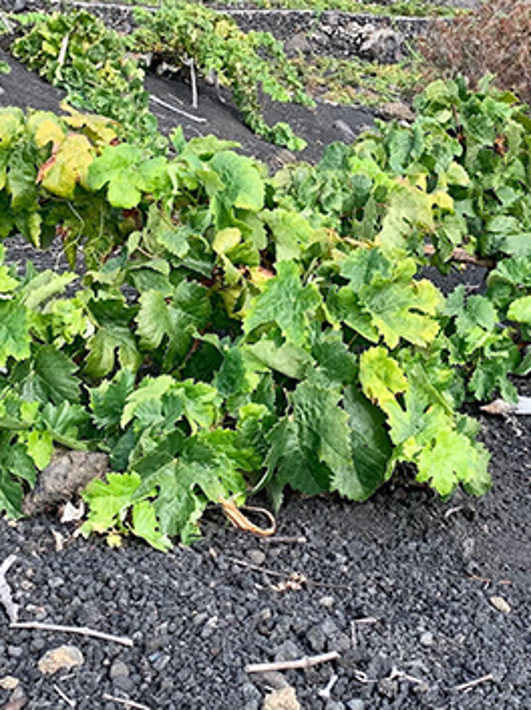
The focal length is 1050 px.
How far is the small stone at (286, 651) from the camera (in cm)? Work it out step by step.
Opposite edges: (273, 652), (304, 652)
Actual span ≈ 6.7 cm
Apparent span = 304 - 273 = 31 px
Distance = focal length · actual span / apparent span = 1050 · 6.7 / 31 = 226.9 cm
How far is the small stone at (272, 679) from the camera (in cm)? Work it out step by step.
Opposite edges: (257, 680), (287, 681)
Actual span ≈ 6.3 cm
Apparent span = √((287 - 257)² + (681 - 680)²) = 30 px
Distance = focal length · actual span / apparent span = 1050 · 6.3 / 30 = 220.5 cm
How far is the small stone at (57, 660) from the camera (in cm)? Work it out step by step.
Opposite edges: (37, 669), (82, 652)
Actual span ≈ 9.7 cm
Apparent span = √((82 - 37)² + (669 - 652)²) = 48 px
Distance = focal length · actual span / apparent span = 1050 · 9.7 / 48 = 212.2 cm
